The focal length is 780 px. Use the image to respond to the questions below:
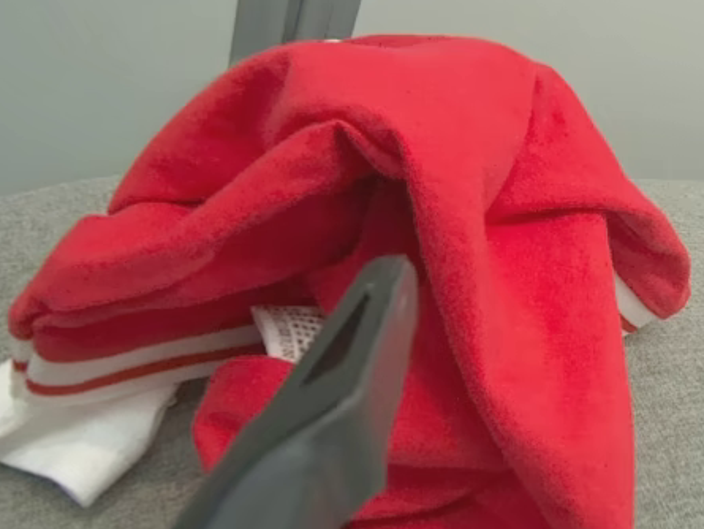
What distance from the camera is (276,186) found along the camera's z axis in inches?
6.07

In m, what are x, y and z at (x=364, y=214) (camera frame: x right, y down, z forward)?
(0.003, -0.011, 0.169)

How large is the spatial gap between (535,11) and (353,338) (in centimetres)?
53.7

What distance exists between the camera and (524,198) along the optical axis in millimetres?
178

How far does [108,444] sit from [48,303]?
4.6 cm

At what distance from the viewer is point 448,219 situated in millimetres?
144

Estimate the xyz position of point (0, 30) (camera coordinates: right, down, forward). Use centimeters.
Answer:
(-20.6, -14.1, 51.3)

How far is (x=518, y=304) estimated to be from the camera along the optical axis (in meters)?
0.161

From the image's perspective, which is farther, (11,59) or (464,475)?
(11,59)

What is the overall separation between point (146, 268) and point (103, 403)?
0.182 ft

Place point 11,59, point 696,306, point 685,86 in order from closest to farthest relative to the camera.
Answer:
point 696,306
point 11,59
point 685,86

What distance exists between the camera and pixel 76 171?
59.7 centimetres

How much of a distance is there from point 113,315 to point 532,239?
0.294 feet

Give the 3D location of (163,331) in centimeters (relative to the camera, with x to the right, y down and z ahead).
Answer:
(-4.0, 1.5, 18.7)

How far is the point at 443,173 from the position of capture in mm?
145

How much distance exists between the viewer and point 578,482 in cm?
14.7

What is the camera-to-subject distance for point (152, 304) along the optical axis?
17.2 centimetres

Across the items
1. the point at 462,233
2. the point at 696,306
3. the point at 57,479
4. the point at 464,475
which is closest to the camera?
the point at 462,233

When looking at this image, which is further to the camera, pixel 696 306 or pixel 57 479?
pixel 696 306

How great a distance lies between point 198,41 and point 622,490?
1.519 ft

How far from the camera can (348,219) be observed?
0.556 feet

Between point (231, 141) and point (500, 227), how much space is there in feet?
0.211

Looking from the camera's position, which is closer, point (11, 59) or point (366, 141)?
point (366, 141)
